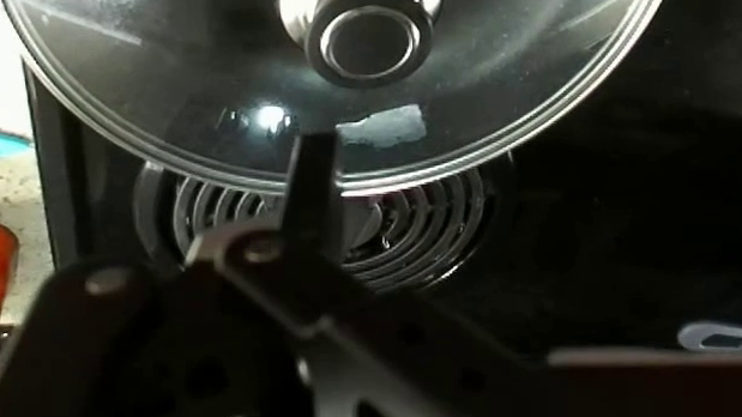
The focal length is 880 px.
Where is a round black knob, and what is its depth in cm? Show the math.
Pixel: (369, 34)
Opposite edges: (316, 12), (426, 55)
Apparent size = √((426 − 316)² + (55 − 12)²) = 118 px
True size ≈ 4.2 cm
Distance = focal length × true size ÷ apparent size = 880 × 4.2 ÷ 118 = 31.3 cm
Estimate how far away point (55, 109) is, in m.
0.459
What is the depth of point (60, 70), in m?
0.353
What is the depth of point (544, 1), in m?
0.392
